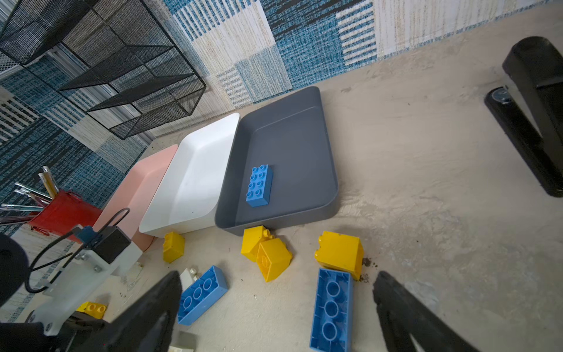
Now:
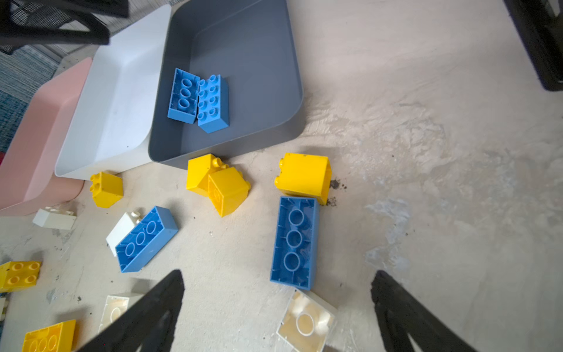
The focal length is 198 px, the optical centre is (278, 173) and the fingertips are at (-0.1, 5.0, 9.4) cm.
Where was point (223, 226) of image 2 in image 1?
[266, 291]
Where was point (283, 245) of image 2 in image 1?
[321, 314]
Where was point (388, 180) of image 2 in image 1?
[415, 263]
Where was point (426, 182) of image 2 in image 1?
[451, 268]
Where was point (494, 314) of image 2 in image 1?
out of view
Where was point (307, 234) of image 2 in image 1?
[342, 306]
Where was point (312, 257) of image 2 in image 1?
[348, 330]
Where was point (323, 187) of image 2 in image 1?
[356, 264]
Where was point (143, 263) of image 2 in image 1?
[195, 317]
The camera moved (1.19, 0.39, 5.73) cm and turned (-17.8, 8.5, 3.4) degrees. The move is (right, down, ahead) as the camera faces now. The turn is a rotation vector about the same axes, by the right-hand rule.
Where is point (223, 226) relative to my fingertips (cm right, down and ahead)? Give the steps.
In image 1: (266, 291)
Lens distortion: small
With the camera's turn undone = (266, 291) rotated by (17.8, -8.5, -3.4) degrees = (244, 221)
Parallax in x = 244 - 223 = 21 px
Pixels from centre = 244 - 278 = -34 px
Depth = (focal length * move right - pixels from centre * move ahead) / parallax = (198 * 1.19 - (-34) * 5.73) / 21 = (235.62 - (-194.82)) / 21 = 430.44 / 21 = 20.5 cm
Right of the camera ≈ -5.7 cm
Down from the camera ≈ 5.1 cm
From the fingertips = (right, down, depth) - fingertips = (-5.7, 5.1, 20.5) - (-0.1, 5.0, 9.4) = (-5.6, 0.1, 11.1) cm
If I closed now, would that point be between the fingertips? no
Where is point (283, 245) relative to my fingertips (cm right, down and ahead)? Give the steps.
In image 1: (321, 314)
Lens distortion: small, but non-square pixels can throw off triangulation
Depth by eye ≈ 16.9 cm
Right of the camera ≈ 0.4 cm
Down from the camera ≈ 5.7 cm
From the fingertips = (right, down, depth) - fingertips = (0.4, 5.7, 16.9) - (-0.1, 5.0, 9.4) = (0.5, 0.7, 7.5) cm
If I closed now, would that point be between the fingertips? no
